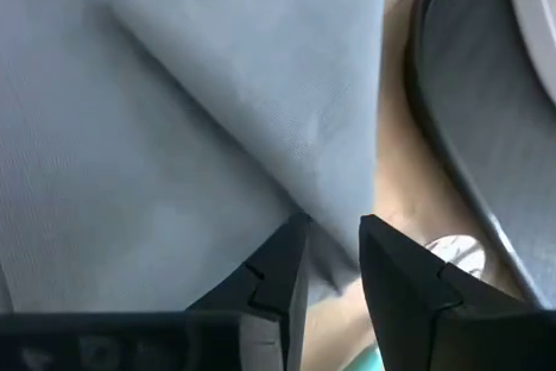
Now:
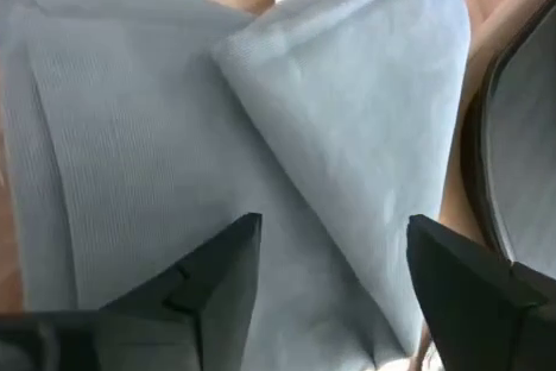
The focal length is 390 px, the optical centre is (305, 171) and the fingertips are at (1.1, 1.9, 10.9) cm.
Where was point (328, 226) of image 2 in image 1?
[259, 159]
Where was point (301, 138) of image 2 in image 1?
[208, 72]
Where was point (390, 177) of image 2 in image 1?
[310, 102]
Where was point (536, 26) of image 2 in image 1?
out of view
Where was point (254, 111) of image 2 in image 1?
[159, 50]
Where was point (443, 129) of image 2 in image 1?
[368, 55]
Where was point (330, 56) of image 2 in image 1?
out of view
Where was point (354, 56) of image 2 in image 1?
out of view
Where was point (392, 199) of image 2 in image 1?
[315, 121]
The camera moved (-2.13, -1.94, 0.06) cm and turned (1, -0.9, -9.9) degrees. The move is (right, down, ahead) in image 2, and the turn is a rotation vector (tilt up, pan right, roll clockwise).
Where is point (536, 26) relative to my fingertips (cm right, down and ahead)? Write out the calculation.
In image 1: out of view, so can't triangulate
Depth ≈ 23.5 cm
Right of the camera ≈ 14.2 cm
Down from the camera ≈ -8.8 cm
Offset = (right, down, depth) − fingertips = (14.2, -8.8, 23.5) − (1.1, 1.9, 10.9) = (13.1, -10.7, 12.6) cm
Between the fingers? no
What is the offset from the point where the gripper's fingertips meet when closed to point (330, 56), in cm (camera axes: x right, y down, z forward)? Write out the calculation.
In image 1: out of view, so can't triangulate
Depth ≈ 12.6 cm
Right of the camera = (x − centre x) × depth ÷ focal length = (330 − 305) × 12.6 ÷ 390 = 0.8 cm
Down from the camera = (y − centre y) × depth ÷ focal length = (56 − 171) × 12.6 ÷ 390 = -3.7 cm
Offset = (right, down, depth) − fingertips = (0.8, -3.7, 12.6) − (1.1, 1.9, 10.9) = (-0.3, -5.6, 1.7) cm
Between the fingers? no
